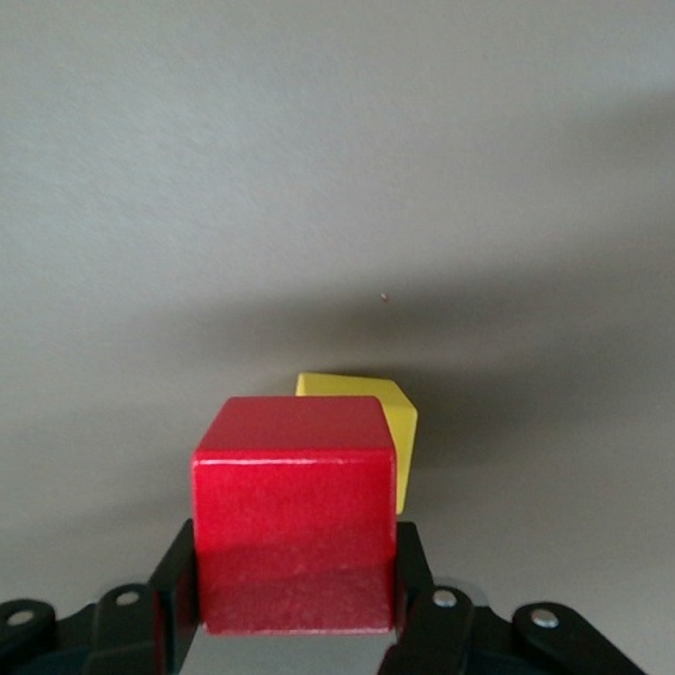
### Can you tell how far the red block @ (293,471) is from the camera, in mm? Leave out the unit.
135

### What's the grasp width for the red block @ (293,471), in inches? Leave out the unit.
2.0

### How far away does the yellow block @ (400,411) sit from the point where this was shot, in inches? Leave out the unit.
9.4

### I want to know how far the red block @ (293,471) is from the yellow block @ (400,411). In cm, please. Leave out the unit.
11.1

